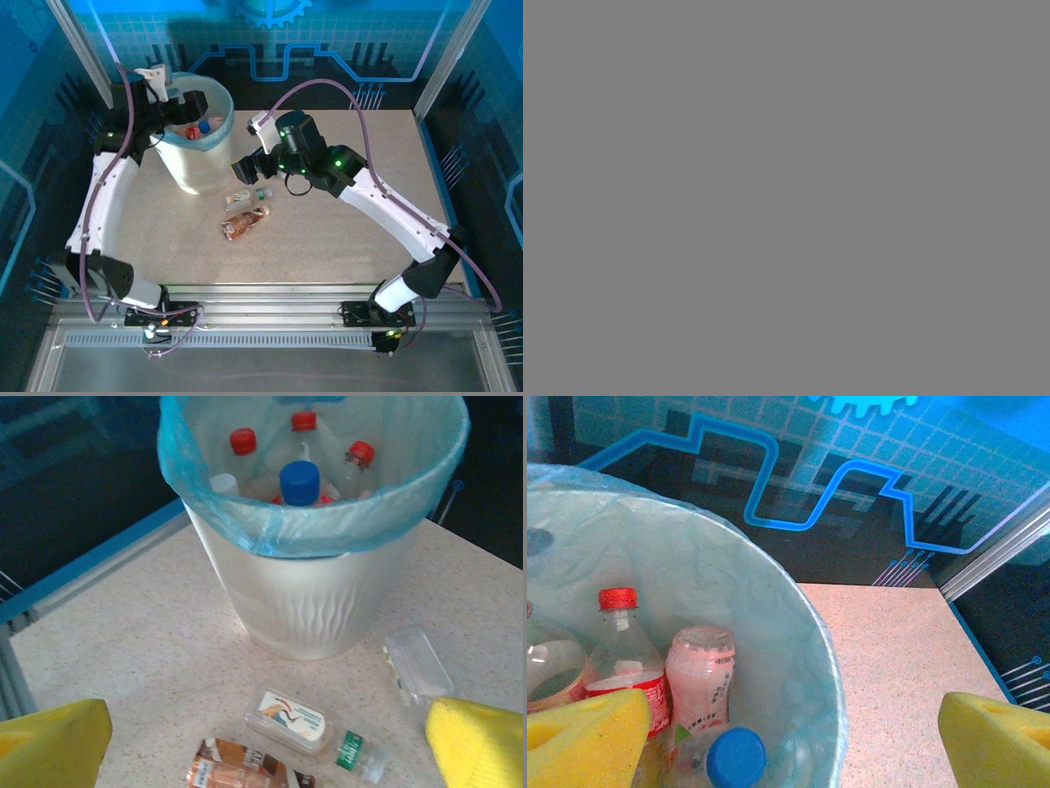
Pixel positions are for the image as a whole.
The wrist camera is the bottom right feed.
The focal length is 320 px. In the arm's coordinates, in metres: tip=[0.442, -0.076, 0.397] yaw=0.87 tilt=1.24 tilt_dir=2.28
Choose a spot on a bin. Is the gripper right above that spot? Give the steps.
Bin: at (805, 641)
Spot straight below the gripper: (712, 775)
Error right in the picture ≈ 0.053 m
Error up in the picture ≈ 0.095 m
Picture right, in the arm's axes = (cos(yaw), sin(yaw)) = (cos(0.87), sin(0.87)) = (0.645, 0.764)
Picture up, in the arm's axes = (-sin(yaw), cos(yaw)) = (-0.764, 0.645)
Move = error right · picture right + error up · picture up = 0.053 · (0.645, 0.764) + 0.095 · (-0.764, 0.645) = (-0.038, 0.102) m
Target = tip + move = (0.442, -0.076) + (-0.038, 0.102) = (0.404, 0.026) m
Length of the move = √((-0.038)² + 0.102²) = 0.109 m
Lined up (within 0.02 m)? 0.109 ≥ 0.02, so no
